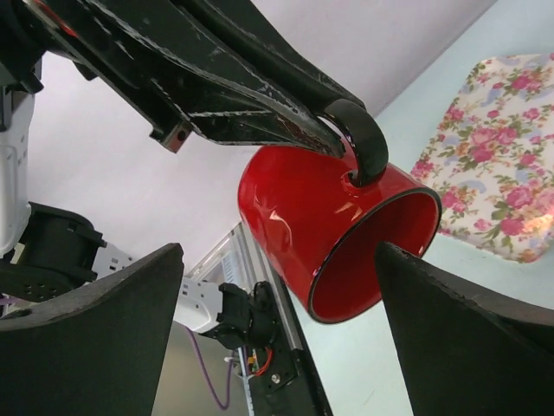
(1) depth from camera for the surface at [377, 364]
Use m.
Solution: 0.456
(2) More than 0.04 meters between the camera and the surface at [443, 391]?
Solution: yes
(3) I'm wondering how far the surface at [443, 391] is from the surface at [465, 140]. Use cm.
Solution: 50.9
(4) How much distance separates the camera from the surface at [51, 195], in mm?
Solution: 668
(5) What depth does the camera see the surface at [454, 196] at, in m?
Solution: 0.485
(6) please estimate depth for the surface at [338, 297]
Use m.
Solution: 0.188
